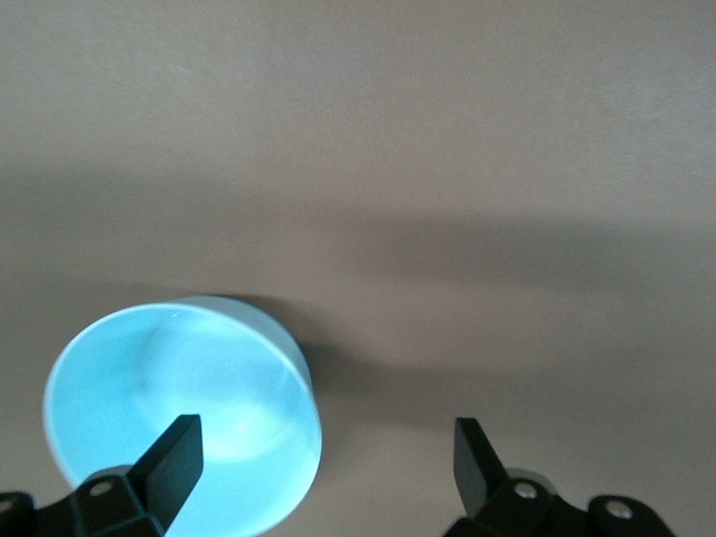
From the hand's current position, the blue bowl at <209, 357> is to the left.
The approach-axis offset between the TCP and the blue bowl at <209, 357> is 2.2 inches.
